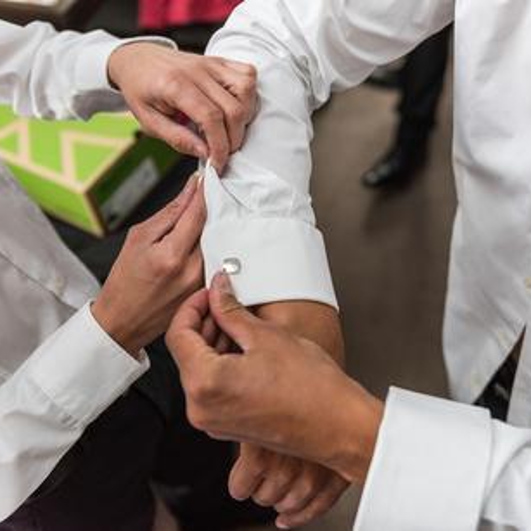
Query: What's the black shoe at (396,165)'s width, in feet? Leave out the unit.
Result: 0.3
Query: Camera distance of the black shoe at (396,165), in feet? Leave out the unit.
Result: 9.3
